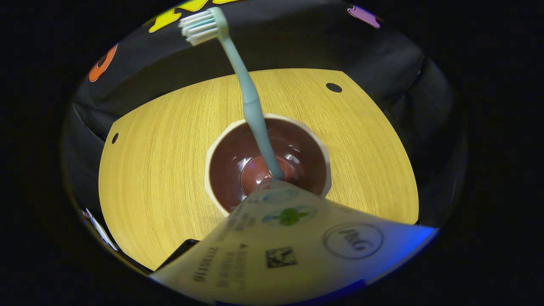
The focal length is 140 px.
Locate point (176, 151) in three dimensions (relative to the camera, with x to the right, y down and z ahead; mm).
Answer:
(-242, -16, 290)

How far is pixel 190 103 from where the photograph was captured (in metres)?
0.338

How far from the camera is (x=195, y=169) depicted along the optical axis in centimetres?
27.3

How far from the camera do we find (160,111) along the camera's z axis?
338 mm

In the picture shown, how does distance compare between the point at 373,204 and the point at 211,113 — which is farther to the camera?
the point at 211,113

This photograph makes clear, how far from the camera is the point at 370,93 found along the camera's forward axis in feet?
1.080

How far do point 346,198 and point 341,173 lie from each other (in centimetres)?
6.4

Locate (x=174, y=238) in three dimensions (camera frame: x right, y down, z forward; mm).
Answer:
(-221, 213, 195)

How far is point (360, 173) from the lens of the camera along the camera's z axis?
272 millimetres

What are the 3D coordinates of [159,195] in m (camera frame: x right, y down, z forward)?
(-0.285, 0.113, 0.249)

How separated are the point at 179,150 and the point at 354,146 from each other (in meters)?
0.443

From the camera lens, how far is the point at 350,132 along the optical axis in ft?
1.016

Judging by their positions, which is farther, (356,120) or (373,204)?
(356,120)

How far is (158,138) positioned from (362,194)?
0.571m

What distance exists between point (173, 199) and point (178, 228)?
0.264 ft

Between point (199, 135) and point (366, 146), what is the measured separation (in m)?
0.432

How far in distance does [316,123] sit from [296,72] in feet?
0.801

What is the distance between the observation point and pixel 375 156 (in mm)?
287

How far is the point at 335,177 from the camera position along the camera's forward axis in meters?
0.269

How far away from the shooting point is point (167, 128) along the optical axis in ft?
1.031
